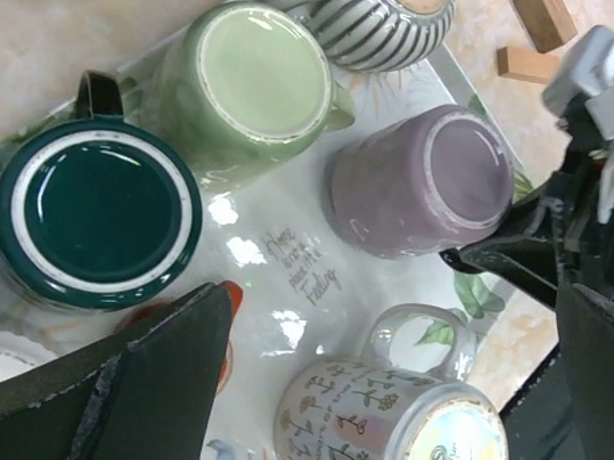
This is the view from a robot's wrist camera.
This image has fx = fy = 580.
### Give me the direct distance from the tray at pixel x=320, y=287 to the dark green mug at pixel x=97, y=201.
17.5 cm

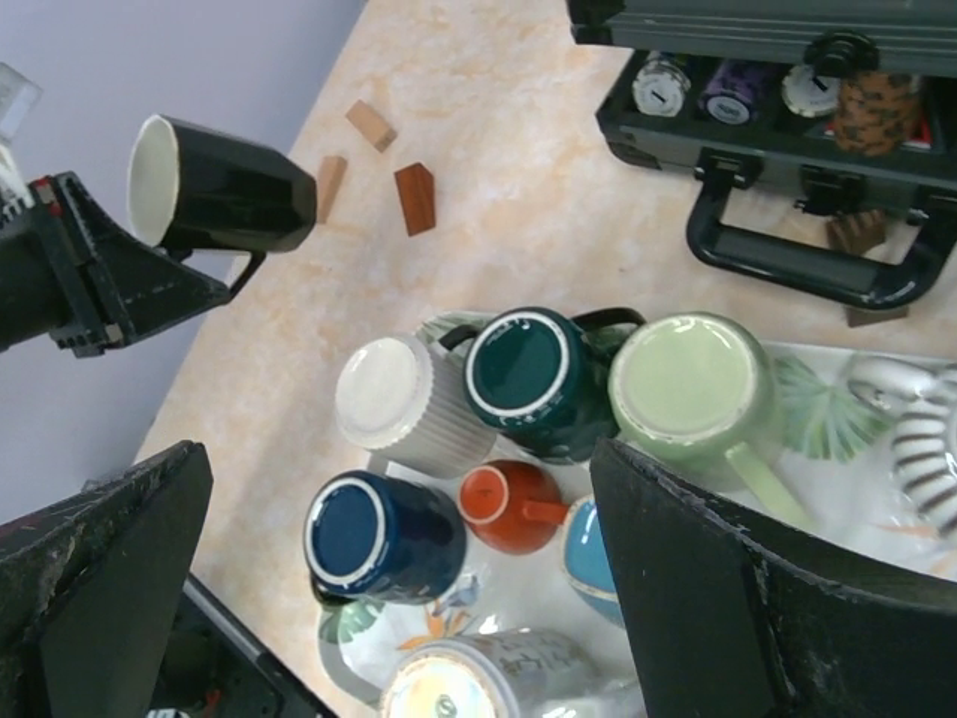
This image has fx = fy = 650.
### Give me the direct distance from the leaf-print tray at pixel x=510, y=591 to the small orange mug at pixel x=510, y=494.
8.2 cm

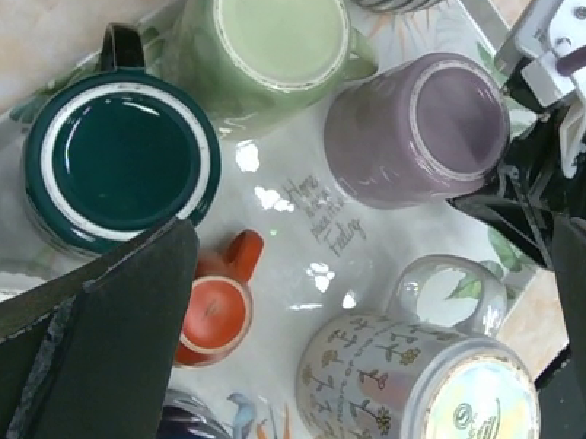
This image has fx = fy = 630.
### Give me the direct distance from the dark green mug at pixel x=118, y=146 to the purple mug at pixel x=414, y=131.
14.4 cm

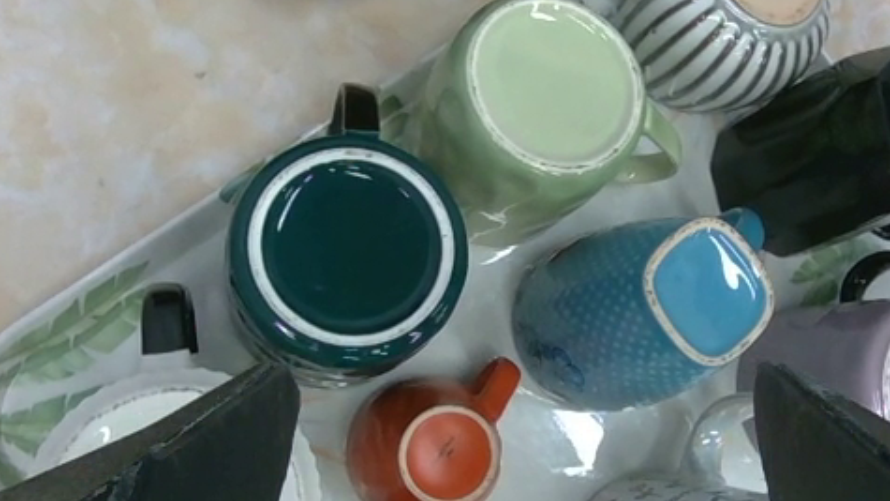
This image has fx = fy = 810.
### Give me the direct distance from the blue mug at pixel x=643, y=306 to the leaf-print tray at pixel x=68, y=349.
22.5 cm

